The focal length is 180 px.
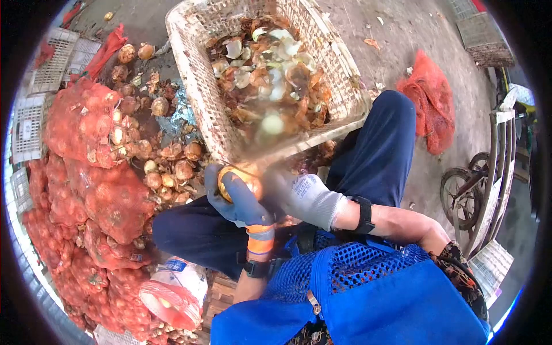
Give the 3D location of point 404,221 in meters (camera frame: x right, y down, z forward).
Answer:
(0.209, 0.073, 0.219)

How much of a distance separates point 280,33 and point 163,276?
999 mm

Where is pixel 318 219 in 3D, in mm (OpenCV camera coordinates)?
(71, 69, 269)

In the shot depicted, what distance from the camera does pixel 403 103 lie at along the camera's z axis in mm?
237

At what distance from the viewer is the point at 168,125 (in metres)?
0.609

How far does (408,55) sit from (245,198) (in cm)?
93.9

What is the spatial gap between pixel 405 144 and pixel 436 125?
22.58 inches

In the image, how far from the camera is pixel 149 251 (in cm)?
74.4

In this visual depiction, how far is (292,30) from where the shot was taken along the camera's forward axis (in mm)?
409

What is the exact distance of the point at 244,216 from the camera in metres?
0.278

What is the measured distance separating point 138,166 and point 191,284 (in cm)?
58.3

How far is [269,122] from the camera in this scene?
489 millimetres

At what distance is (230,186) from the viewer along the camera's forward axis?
255 mm

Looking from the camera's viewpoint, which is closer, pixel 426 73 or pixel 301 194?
pixel 301 194

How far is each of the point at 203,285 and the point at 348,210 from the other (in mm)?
742

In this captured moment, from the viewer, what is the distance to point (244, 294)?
0.283 m

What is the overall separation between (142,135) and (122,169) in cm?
17.9

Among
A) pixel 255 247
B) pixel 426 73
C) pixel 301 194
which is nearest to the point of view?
pixel 301 194

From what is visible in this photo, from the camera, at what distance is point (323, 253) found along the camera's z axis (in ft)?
0.692

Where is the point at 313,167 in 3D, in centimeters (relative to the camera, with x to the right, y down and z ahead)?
(14.1, -2.9, 60.8)

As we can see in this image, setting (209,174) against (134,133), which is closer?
(209,174)

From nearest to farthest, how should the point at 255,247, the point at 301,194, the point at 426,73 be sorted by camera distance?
the point at 301,194 → the point at 255,247 → the point at 426,73
